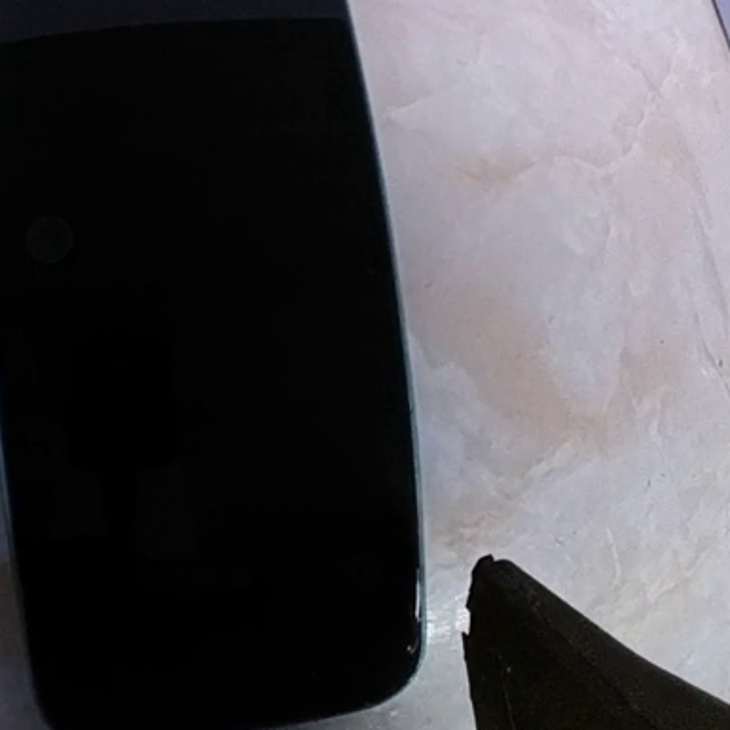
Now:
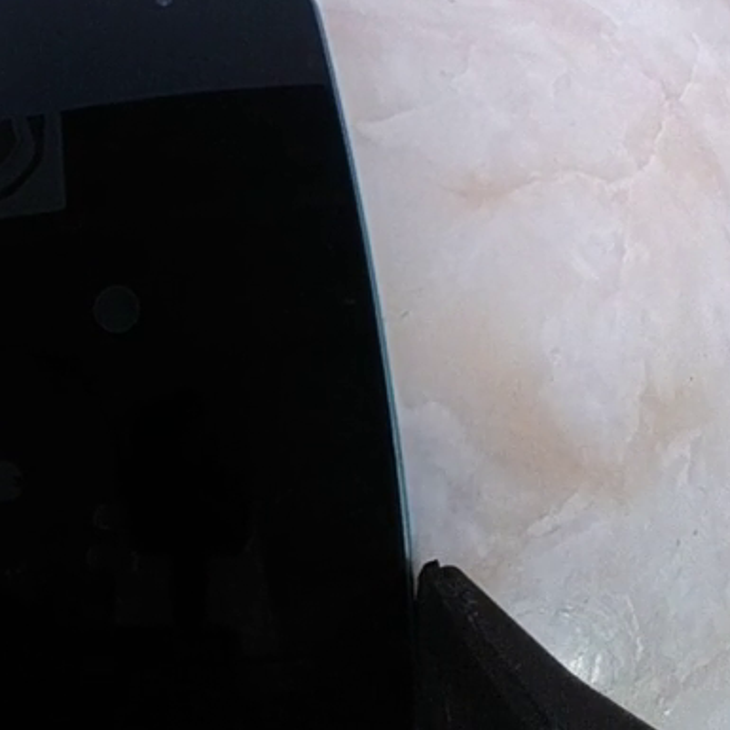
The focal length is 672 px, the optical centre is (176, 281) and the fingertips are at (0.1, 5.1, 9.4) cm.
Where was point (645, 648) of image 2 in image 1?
[622, 574]
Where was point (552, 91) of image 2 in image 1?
[552, 81]
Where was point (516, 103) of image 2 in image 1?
[521, 91]
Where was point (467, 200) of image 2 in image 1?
[479, 181]
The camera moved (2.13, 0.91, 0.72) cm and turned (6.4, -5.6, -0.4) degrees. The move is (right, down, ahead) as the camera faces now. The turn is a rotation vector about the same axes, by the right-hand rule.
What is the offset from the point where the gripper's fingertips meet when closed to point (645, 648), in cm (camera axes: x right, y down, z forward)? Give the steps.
In image 1: (622, 574)
Lens distortion: noticeable, but triangulation still works here
Corrected for the turn = (622, 574) rotated by (-6.4, 5.6, 0.4) degrees = (753, 700)
Parallax in x = 753 - 645 = 108 px
Pixels from centre = 753 - 176 = 577 px
Depth = (focal length * move right - pixels from centre * move ahead) / parallax = (672 * 2.13 - 577 * 0.72) / 108 = (1431.36 - 415.44) / 108 = 1015.92 / 108 = 9.4 cm
Right of the camera ≈ 9.1 cm
Down from the camera ≈ 7.2 cm
Offset = (right, down, depth) - fingertips = (9.1, 7.2, 9.4) - (0.1, 5.1, 9.4) = (9.0, 2.1, 0.0) cm
Would the fingertips close on that exact spot? no
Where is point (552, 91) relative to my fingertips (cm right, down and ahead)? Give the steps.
In image 1: (552, 81)
Lens distortion: too large to triangulate
Estimated depth ≈ 12.3 cm
Right of the camera ≈ 8.0 cm
Down from the camera ≈ -4.0 cm
Offset = (right, down, depth) - fingertips = (8.0, -4.0, 12.3) - (0.1, 5.1, 9.4) = (7.9, -9.1, 2.9) cm
Would the fingertips close on that exact spot? no
